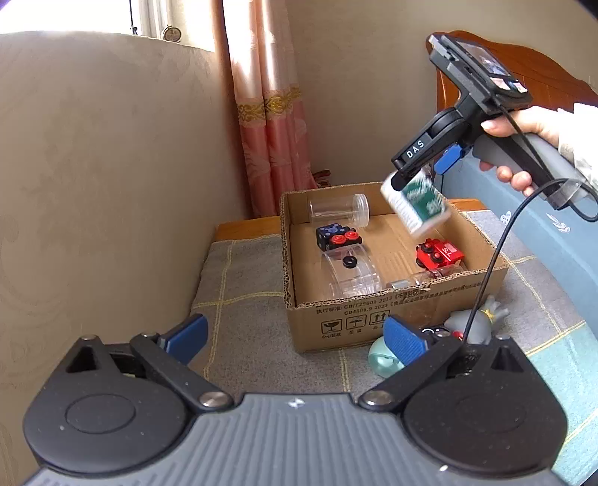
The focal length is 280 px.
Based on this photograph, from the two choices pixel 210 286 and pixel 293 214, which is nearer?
pixel 210 286

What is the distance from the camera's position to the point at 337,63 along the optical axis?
1.12 metres

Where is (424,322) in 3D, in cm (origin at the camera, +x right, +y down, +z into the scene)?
(14.3, 7.9, 27.9)

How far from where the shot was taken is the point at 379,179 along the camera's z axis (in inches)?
58.72

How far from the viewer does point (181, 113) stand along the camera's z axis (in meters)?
0.37

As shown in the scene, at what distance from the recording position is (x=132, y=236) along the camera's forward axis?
245 millimetres

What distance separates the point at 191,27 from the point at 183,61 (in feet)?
0.97

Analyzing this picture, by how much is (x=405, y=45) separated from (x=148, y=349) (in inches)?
61.46

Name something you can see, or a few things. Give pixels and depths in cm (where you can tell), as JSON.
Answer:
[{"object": "large clear plastic jar", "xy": [351, 277]}, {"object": "grey checked blanket", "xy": [243, 299], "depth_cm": 35.9}, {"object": "open brown cardboard box", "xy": [374, 310], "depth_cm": 25.4}, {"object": "smaller clear jar", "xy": [338, 211]}, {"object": "grey figurine", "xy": [475, 325], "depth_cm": 23.8}, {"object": "blue-black toy engine", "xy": [336, 237], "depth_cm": 37.6}]

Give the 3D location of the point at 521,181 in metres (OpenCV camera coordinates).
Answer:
(0.201, -0.063, 0.183)

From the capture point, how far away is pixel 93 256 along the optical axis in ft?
0.60

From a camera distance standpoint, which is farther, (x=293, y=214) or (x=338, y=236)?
(x=293, y=214)

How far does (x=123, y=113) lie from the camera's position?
0.22 metres

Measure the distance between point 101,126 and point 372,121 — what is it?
4.486ft

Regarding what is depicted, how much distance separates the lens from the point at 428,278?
1.037 ft

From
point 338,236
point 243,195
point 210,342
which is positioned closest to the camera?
point 210,342

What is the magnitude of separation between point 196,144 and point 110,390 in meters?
0.47

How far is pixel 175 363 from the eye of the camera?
0.08 metres
